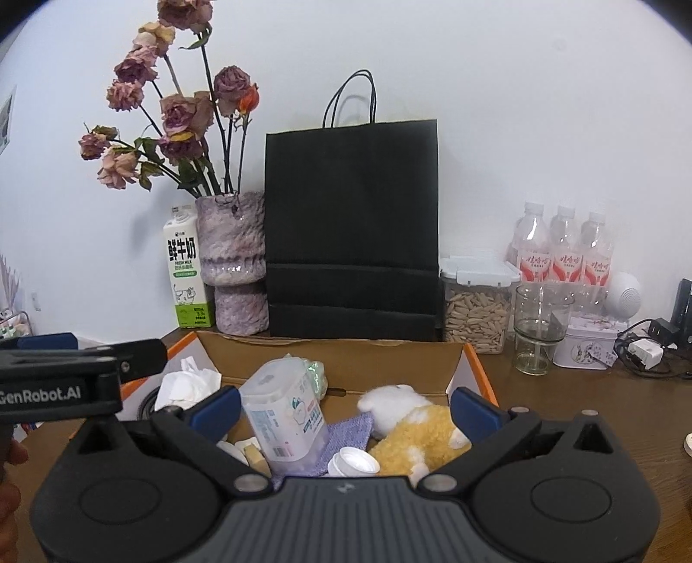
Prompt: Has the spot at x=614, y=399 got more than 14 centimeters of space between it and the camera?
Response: yes

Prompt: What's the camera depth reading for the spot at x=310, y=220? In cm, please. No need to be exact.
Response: 44 centimeters

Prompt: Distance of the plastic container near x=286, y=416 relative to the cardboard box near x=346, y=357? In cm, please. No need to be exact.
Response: 14 centimeters

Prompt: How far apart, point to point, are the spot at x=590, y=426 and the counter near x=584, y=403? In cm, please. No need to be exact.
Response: 34 centimeters

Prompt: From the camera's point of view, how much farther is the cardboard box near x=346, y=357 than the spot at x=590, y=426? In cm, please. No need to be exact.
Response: 29 centimeters

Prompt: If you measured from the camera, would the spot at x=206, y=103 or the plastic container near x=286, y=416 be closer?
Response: the plastic container near x=286, y=416

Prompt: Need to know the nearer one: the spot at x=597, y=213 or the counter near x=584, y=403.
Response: the counter near x=584, y=403

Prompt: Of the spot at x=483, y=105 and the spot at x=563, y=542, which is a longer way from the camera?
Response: the spot at x=483, y=105

